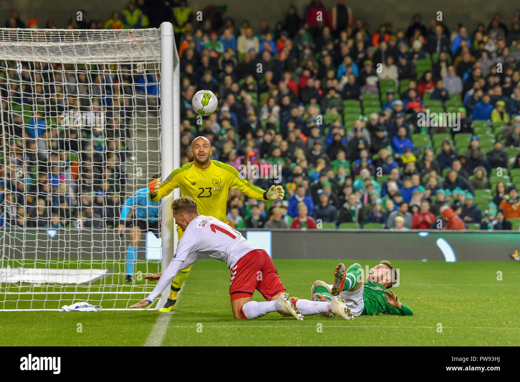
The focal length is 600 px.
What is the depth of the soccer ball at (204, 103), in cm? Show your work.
Opposite edges: (191, 102), (218, 102)
Physical span ≈ 29.8 cm
Span in the image = 218 − 191 = 27 px
Depth = focal length × physical span / span in the image = 600 × 29.8 / 27 = 662.2 cm
